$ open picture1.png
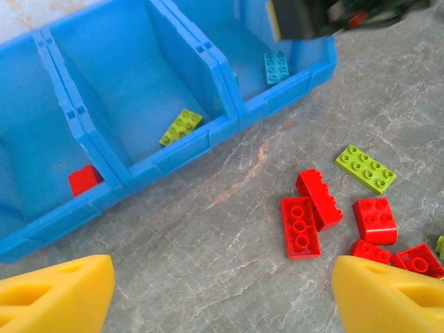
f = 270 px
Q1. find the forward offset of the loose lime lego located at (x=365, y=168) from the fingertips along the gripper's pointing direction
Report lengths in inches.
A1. About 8.9 inches

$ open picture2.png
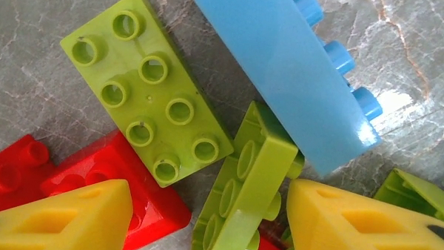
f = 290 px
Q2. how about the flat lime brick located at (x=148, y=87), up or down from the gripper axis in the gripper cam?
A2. Up

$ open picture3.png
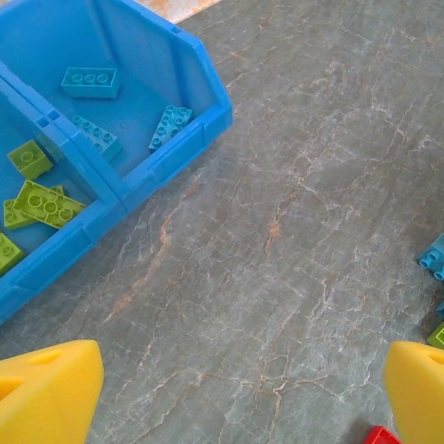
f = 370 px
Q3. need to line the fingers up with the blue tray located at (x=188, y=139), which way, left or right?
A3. Left

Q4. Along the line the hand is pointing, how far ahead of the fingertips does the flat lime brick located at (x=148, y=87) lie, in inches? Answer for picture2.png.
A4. About 0.7 inches

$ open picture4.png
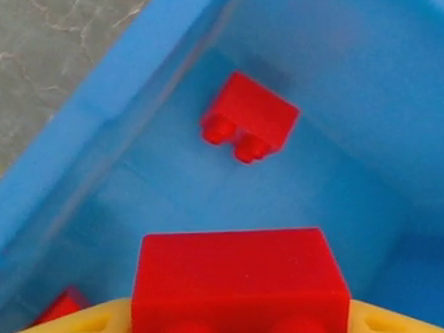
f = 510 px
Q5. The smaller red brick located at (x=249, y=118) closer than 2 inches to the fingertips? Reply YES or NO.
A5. NO

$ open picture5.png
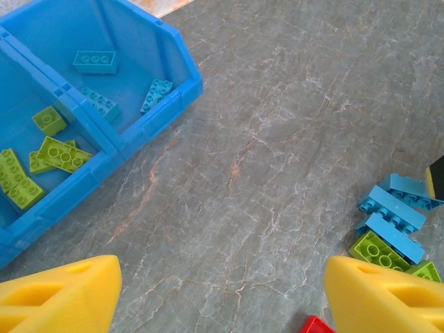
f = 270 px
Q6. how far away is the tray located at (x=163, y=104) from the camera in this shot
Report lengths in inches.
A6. About 14.1 inches

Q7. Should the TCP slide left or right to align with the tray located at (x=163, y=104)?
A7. Left

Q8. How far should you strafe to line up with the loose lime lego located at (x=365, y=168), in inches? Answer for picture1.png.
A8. 6.8 inches to the right

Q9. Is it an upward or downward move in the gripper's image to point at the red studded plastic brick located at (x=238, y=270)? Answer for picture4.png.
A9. Up

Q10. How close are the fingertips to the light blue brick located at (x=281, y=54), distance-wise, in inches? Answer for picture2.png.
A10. About 2.0 inches

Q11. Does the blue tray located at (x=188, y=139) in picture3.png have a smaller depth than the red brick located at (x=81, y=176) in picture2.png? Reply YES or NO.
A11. NO

